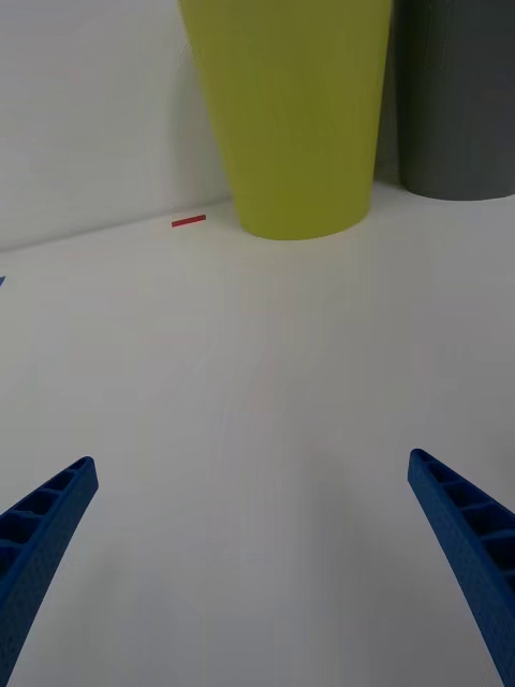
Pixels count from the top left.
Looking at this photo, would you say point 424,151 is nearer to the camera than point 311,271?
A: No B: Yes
A
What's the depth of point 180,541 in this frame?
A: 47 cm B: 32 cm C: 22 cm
C
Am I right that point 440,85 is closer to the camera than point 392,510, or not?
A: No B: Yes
A
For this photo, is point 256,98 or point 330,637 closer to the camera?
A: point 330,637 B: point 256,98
A
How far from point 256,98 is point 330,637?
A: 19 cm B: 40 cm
B
